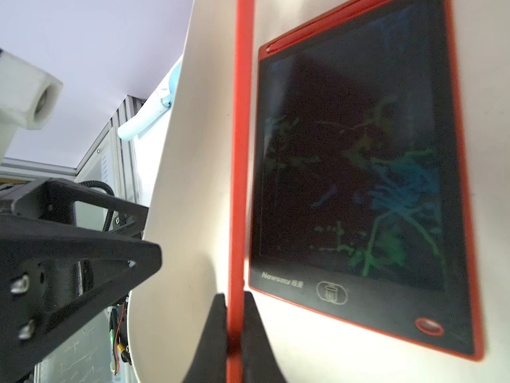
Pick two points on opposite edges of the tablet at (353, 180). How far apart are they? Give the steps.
Actual span ≈ 21.5 cm
Edge pixels: (337, 8), (367, 328)
Apparent span = √((367 − 337)² + (328 − 8)²) = 321 px
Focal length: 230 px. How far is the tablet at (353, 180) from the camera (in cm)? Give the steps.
Depth = focal length × actual span / apparent span = 230 × 21.5 / 321 = 15.4 cm
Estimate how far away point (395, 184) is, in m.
0.138
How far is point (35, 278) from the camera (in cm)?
10.4
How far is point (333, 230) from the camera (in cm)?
16.0
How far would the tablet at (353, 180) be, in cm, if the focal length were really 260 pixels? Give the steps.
Depth = focal length × actual span / apparent span = 260 × 21.5 / 321 = 17.4 cm
